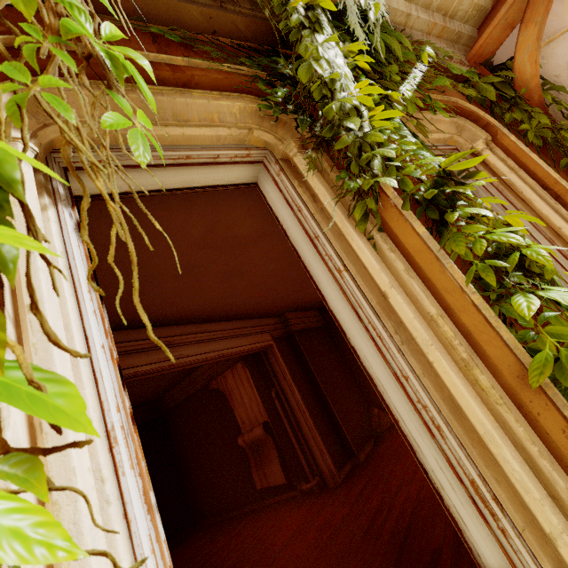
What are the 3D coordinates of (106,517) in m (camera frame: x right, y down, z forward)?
(-0.45, 0.59, 0.72)

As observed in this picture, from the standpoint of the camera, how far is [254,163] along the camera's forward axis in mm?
1791

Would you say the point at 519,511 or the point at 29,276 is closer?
the point at 29,276

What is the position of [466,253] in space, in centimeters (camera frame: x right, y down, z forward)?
(85, -14, 133)

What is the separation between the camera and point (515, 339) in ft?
3.84

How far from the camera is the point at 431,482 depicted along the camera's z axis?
50.2 inches

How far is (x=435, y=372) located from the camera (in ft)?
4.06

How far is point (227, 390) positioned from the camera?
788cm

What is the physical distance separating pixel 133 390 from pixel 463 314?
8.05 metres

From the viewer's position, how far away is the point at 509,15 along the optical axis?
9.29 ft

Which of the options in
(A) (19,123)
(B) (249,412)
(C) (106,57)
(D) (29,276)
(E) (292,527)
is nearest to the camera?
(D) (29,276)

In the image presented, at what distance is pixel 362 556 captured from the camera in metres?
3.23

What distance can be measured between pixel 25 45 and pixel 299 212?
122 cm

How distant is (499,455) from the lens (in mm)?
1077

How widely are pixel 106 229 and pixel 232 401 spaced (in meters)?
6.36

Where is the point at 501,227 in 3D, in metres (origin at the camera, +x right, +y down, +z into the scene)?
(1.04, -0.27, 1.35)

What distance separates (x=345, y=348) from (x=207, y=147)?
7871 mm

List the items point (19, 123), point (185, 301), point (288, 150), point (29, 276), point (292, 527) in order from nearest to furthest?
1. point (29, 276)
2. point (19, 123)
3. point (288, 150)
4. point (185, 301)
5. point (292, 527)

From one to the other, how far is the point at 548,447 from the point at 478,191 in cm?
243

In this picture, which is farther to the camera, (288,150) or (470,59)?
(470,59)

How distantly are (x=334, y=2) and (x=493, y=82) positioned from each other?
1.97 m

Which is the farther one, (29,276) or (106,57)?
(106,57)

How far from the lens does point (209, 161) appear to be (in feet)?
5.40
